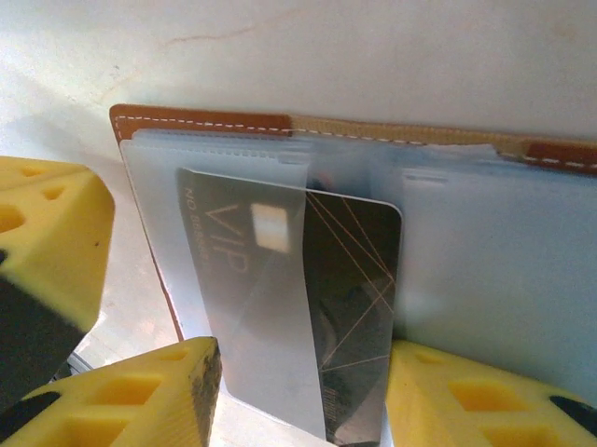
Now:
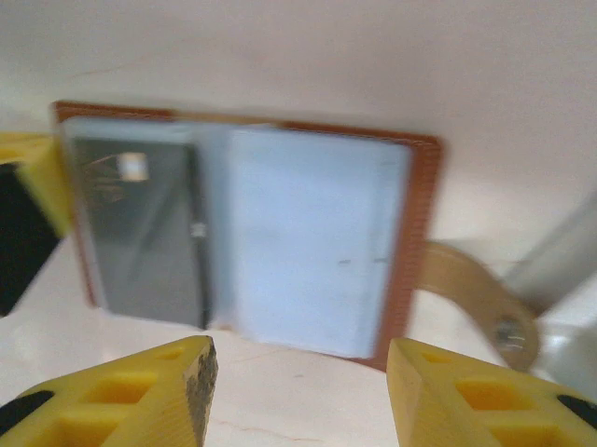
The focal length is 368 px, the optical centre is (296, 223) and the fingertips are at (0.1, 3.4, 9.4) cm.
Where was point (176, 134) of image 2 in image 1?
[290, 167]
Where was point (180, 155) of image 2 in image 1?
[299, 199]
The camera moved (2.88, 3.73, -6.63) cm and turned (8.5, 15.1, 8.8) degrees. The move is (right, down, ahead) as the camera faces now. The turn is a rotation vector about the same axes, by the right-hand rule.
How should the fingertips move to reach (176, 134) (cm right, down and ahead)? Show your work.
Match in image 1: (290, 167)
Lens distortion: small
Without the rotation = (290, 167) rotated by (-8.5, -15.1, -8.8) degrees = (186, 230)
Shift in y = 230 - 134 = 96 px
Pixels from centre = 230 - 223 = 7 px
Depth = (focal length * move down - pixels from centre * move ahead) / shift = (368 * 3.73 - 7 * (-6.63)) / 96 = (1372.64 - (-46.41)) / 96 = 1419.05 / 96 = 14.8 cm
Right of the camera = (x - centre x) * depth / focal length = (176 - 296) * 14.8 / 368 = -4.8 cm
Down from the camera = (y - centre y) * depth / focal length = (134 - 223) * 14.8 / 368 = -3.6 cm
Offset = (right, down, depth) - fingertips = (-4.8, -3.6, 14.8) - (0.1, 3.4, 9.4) = (-4.9, -7.0, 5.4) cm
Between the fingers? no
